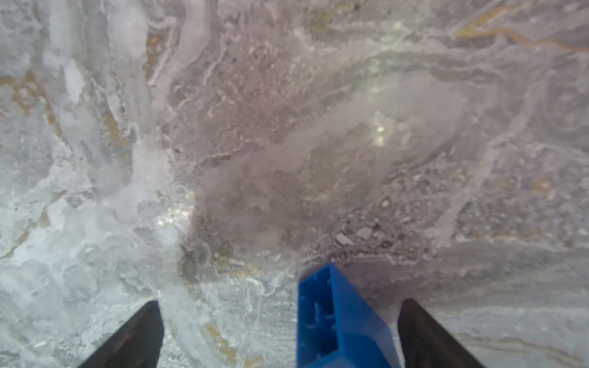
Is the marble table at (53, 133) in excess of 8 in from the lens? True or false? false
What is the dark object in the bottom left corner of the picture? A gripper fingertip
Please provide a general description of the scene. A camera looks down on a glossy surface with a marble-like pattern of grey, white, brownish and tan veins. A blue object with hollows in one face is at the bottom of the view, between two dark gripper tips. The rest of the surface appears clear.
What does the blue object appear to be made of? It appears to be made of plastic.
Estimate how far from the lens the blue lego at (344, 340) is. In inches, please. 3.0 in
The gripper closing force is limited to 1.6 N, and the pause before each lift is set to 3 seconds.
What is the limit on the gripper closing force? 1.6 N
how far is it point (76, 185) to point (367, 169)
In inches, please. 3.9 in
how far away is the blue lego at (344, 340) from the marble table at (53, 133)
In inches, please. 4.2 in
